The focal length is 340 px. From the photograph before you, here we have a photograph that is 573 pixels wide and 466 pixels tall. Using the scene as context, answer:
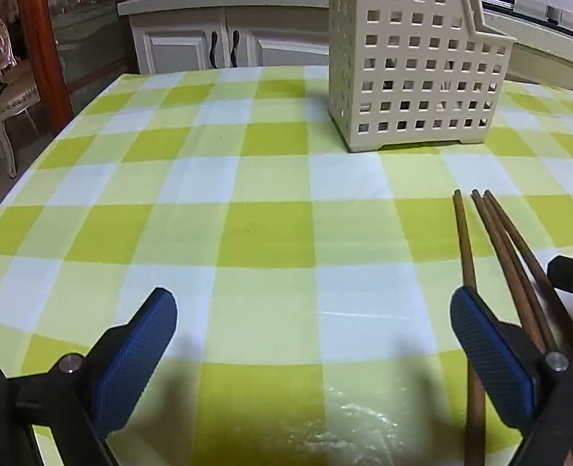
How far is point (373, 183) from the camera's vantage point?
9.56 inches

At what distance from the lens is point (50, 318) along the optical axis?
168 mm

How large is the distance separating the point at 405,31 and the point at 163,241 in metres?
0.22

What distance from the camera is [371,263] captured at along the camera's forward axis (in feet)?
0.63

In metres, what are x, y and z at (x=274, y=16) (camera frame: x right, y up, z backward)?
(-0.034, 0.454, -0.619)

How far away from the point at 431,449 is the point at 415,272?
0.10 m

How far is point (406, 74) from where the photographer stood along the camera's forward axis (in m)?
0.22

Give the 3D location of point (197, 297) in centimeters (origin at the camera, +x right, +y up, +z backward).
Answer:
(-4.9, -3.6, -18.0)

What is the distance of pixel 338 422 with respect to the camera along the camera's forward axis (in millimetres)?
131

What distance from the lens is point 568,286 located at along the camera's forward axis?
0.448 feet

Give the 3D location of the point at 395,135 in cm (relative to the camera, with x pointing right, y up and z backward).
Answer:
(8.9, 7.9, -26.2)

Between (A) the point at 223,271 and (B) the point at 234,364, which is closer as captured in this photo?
(B) the point at 234,364

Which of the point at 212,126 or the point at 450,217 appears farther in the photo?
the point at 212,126

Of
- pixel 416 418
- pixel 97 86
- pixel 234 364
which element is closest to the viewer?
pixel 416 418

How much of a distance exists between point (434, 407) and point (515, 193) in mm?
187

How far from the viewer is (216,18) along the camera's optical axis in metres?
0.68

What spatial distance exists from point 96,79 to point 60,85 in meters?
0.18

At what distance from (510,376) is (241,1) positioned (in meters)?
0.77

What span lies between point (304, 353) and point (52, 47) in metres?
1.08

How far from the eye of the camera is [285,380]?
5.78 inches

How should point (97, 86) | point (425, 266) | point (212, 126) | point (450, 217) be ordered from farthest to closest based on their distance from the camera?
point (97, 86)
point (212, 126)
point (450, 217)
point (425, 266)

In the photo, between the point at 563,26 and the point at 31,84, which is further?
the point at 31,84

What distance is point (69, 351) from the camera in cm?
15.4
